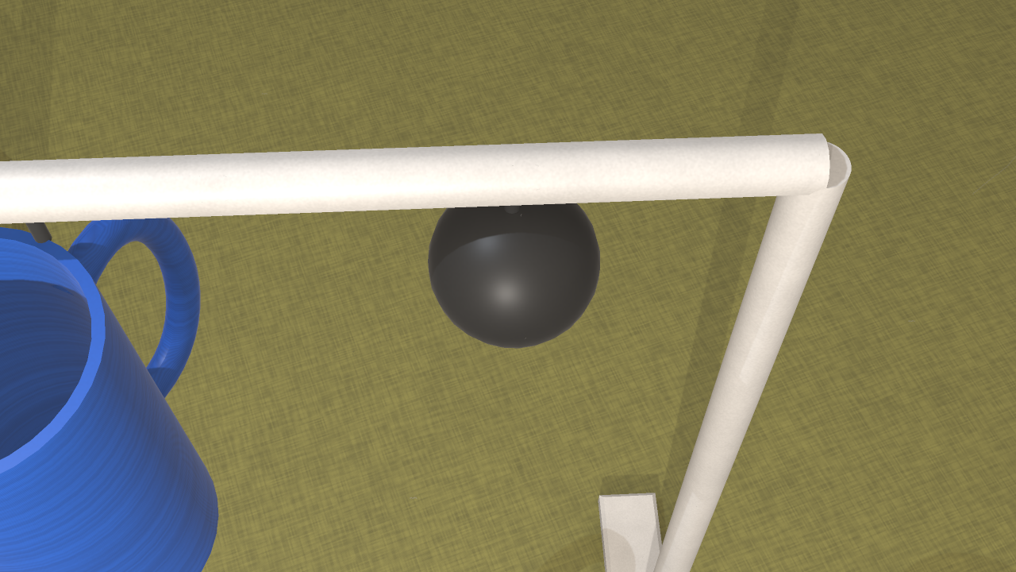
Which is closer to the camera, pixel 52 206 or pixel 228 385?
pixel 52 206

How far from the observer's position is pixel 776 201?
0.278 m

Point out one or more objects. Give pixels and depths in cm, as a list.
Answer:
- ball [514,271]: 26.9 cm

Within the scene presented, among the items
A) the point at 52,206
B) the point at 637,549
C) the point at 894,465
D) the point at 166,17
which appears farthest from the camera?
the point at 166,17

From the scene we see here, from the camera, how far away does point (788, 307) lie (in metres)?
0.304

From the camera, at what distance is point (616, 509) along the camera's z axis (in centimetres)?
61.5

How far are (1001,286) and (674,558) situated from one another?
0.358 m

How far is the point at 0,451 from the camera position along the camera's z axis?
0.342m

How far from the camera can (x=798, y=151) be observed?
0.259 metres

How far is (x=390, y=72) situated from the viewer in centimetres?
80.1

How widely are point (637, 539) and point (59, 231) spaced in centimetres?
40.2

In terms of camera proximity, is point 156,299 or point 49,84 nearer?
point 156,299

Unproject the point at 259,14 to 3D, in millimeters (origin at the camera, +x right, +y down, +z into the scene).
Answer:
(-177, -193, 831)

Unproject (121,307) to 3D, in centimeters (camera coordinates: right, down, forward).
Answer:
(-23.0, 1.3, 69.5)

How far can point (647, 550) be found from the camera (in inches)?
23.74

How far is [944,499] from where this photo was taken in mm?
633

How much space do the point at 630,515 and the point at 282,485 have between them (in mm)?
188

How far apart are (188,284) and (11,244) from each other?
70 millimetres
